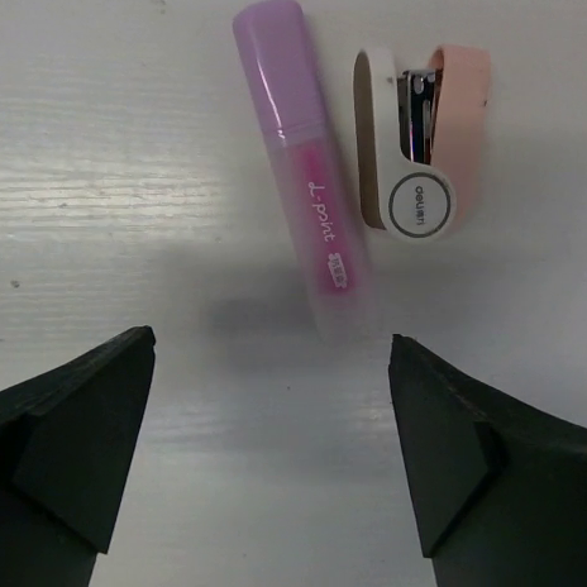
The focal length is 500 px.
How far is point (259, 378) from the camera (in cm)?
19.3
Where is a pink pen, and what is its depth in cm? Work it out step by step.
Location: (278, 58)
Edges: (275, 177), (338, 161)
Size in the image = √((338 - 275)² + (177 - 161)²) = 65 px
Physical size ≈ 2.2 cm
Depth = focal length · physical size / size in the image = 500 · 2.2 / 65 = 16.9 cm
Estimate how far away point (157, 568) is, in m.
0.204
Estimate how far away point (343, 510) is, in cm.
20.5
